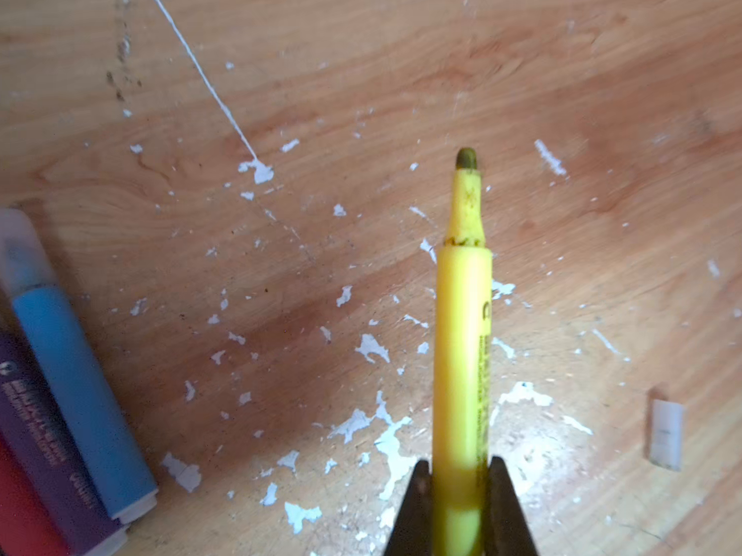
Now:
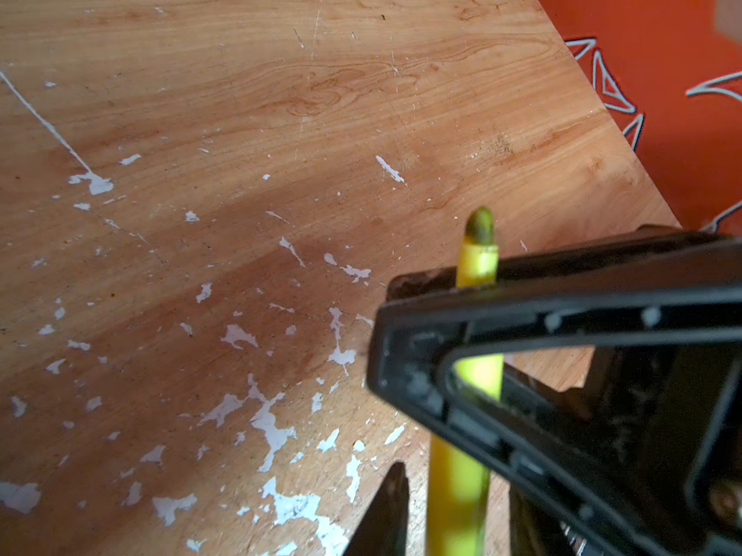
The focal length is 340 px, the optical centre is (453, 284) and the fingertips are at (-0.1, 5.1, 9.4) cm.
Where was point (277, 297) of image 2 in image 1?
[412, 308]
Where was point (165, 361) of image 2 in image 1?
[305, 365]
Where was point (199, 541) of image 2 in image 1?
out of view
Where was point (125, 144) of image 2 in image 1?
[286, 129]
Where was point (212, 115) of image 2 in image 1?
[366, 93]
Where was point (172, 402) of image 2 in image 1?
[308, 409]
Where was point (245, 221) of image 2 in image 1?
[388, 218]
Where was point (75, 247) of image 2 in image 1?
[239, 238]
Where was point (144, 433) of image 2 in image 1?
[283, 436]
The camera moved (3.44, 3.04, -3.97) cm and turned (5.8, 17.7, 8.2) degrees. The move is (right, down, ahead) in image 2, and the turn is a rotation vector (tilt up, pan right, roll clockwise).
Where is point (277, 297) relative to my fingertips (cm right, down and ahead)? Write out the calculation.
Same point in image 1: (412, 308)
Lens distortion: small
With the camera's turn undone = (412, 308) rotated by (-5.8, -17.7, -8.2) degrees = (303, 361)
Shift in y = 361 - 297 = 64 px
Pixels from centre = 361 - 284 = 77 px
Depth = (focal length * move down - pixels from centre * move ahead) / shift = (340 * 3.04 - 77 * (-3.97)) / 64 = (1033.6 - (-305.69)) / 64 = 1339.29 / 64 = 20.9 cm
Right of the camera = (x - centre x) * depth / focal length = (277 - 453) * 20.9 / 340 = -10.8 cm
Down from the camera = (y - centre y) * depth / focal length = (297 - 284) * 20.9 / 340 = 0.8 cm
Offset = (right, down, depth) - fingertips = (-10.8, 0.8, 20.9) - (-0.1, 5.1, 9.4) = (-10.7, -4.3, 11.5) cm
Between the fingers? no
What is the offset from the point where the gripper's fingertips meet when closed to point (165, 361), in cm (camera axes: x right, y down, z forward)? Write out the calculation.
Same point in image 1: (305, 365)
Lens distortion: small
With the camera's turn undone = (305, 365) rotated by (-5.8, -17.7, -8.2) degrees = (167, 459)
Shift in y = 459 - 361 = 98 px
Pixels from centre = 459 - 284 = 175 px
Depth = (focal length * move down - pixels from centre * move ahead) / shift = (340 * 3.04 - 175 * (-3.97)) / 98 = (1033.6 - (-694.75)) / 98 = 1728.35 / 98 = 17.6 cm
Right of the camera ≈ -15.0 cm
Down from the camera ≈ 3.7 cm
Offset = (right, down, depth) - fingertips = (-15.0, 3.7, 17.6) - (-0.1, 5.1, 9.4) = (-14.9, -1.4, 8.2) cm
Between the fingers? no
